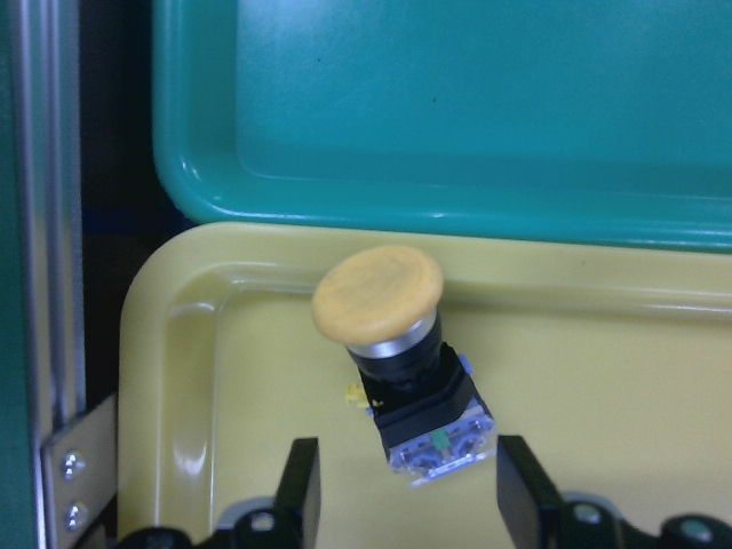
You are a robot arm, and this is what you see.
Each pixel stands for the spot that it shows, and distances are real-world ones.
Operator: How far is point (39,221) located from point (642,189)?
Robot: 19.5 cm
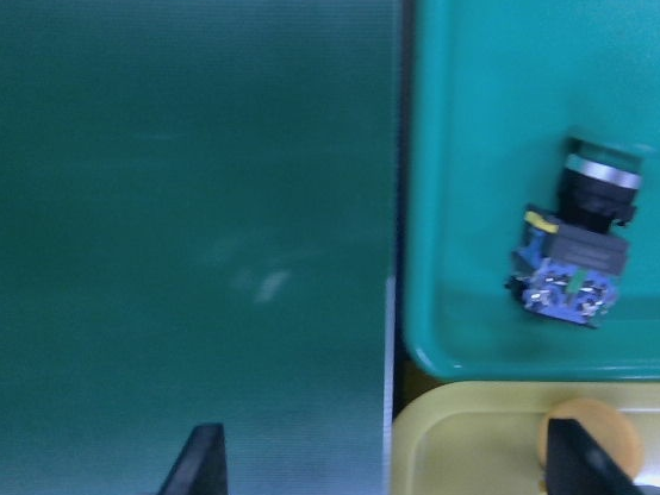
Operator: How far is point (583,398) located from point (10,436)?
Robot: 21.8 cm
